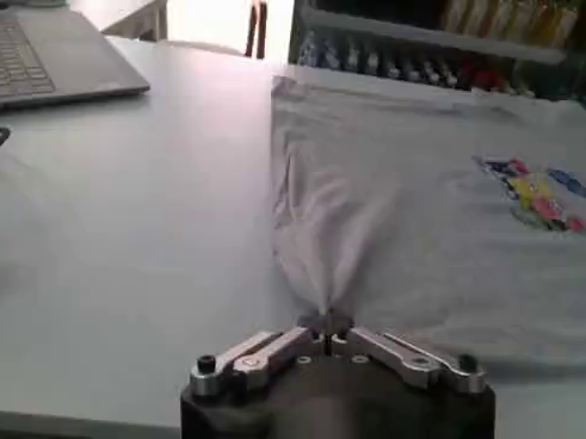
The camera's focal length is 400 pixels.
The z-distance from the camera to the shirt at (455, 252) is 34.0 cm.
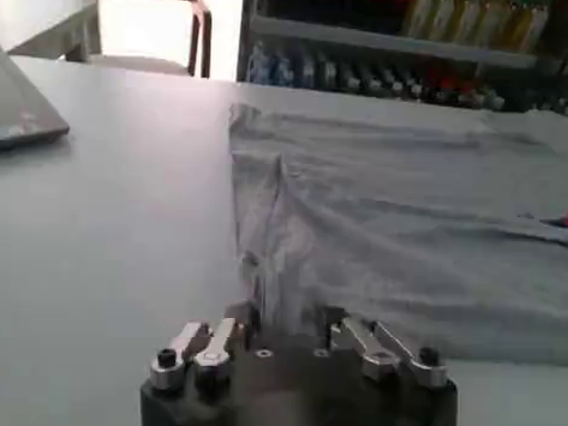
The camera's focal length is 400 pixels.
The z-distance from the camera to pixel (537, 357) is 23.7 cm.
